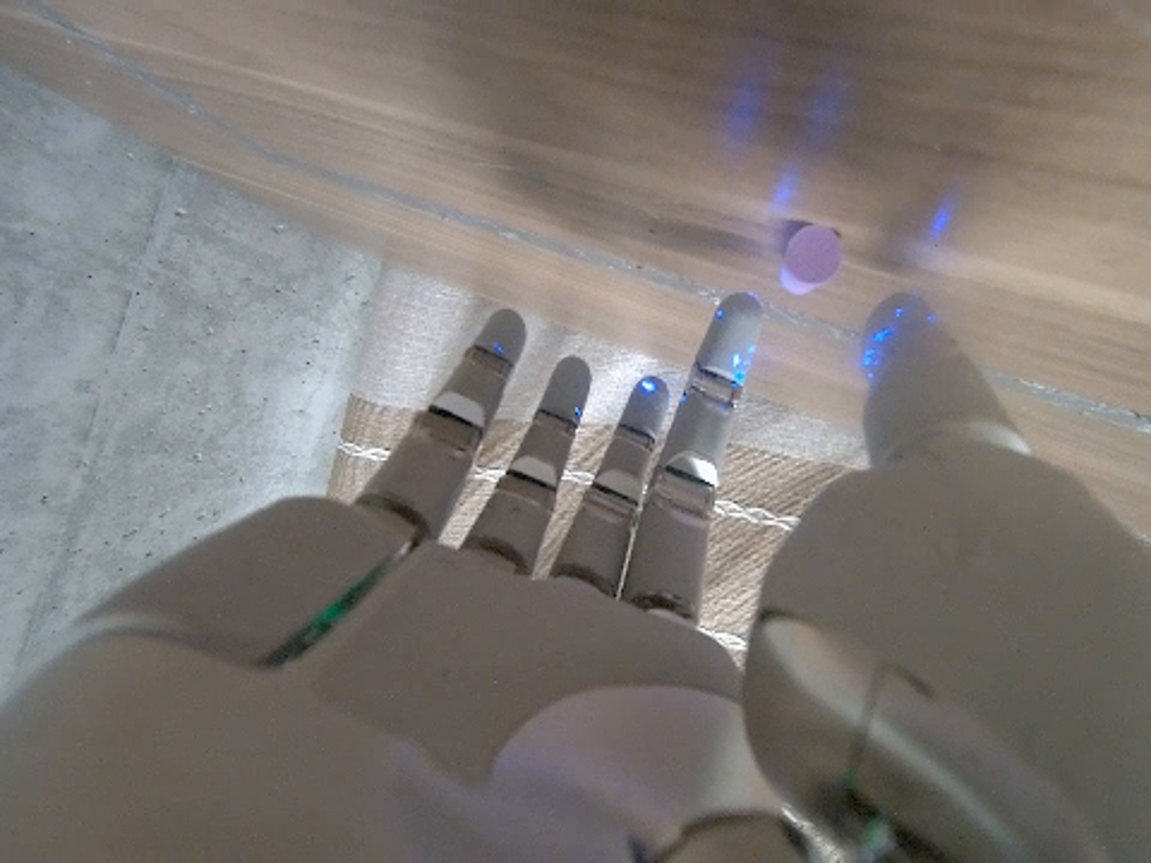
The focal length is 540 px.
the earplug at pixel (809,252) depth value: 13 cm
